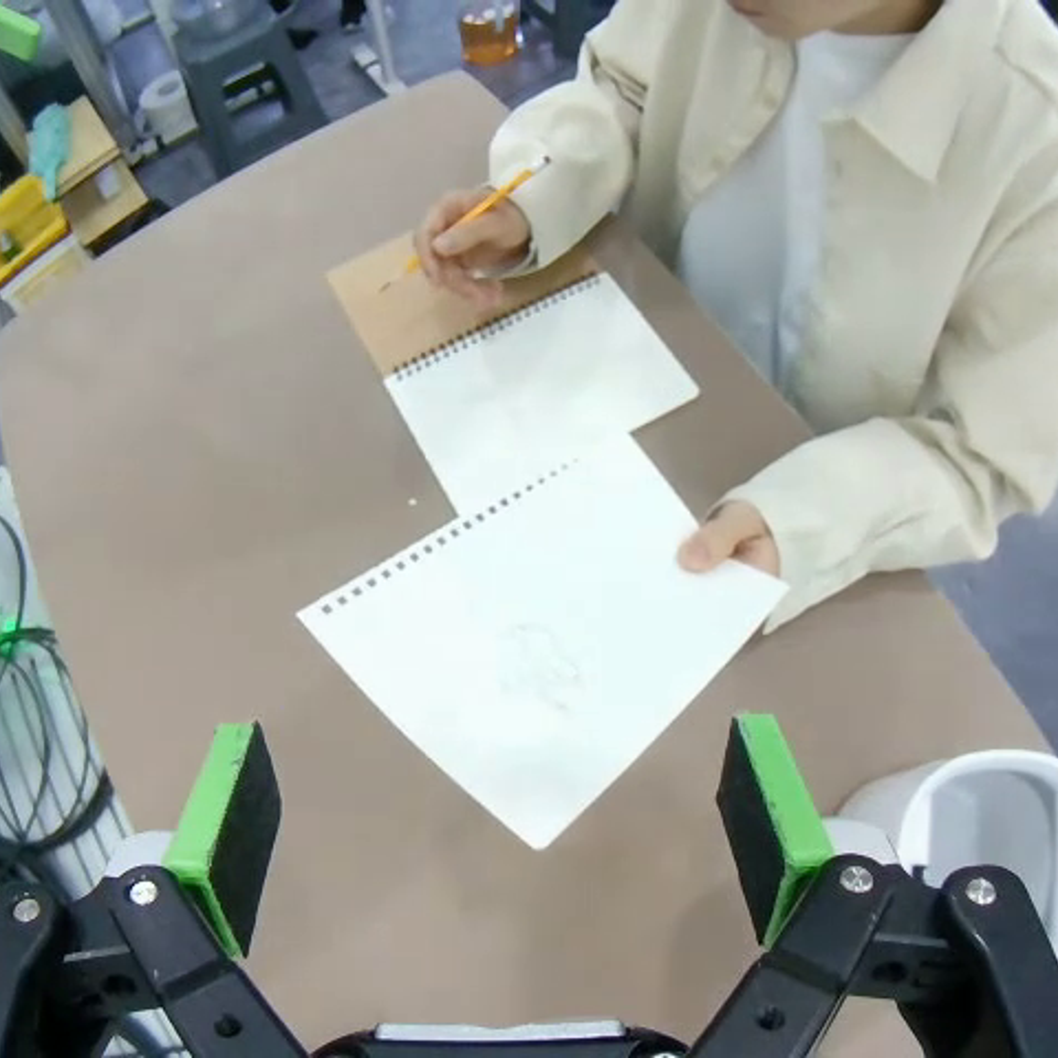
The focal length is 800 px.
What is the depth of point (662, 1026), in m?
0.453
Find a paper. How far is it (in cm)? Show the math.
Pixel: (563, 375)
Edges: (422, 447), (652, 330)
Span in the image = √((652 - 422)² + (447 - 330)²) = 258 px
Physical span ≈ 20.6 cm
Distance = focal length × physical span / span in the image = 800 × 20.6 / 258 = 63.9 cm
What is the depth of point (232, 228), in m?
0.691
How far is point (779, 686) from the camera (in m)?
0.529
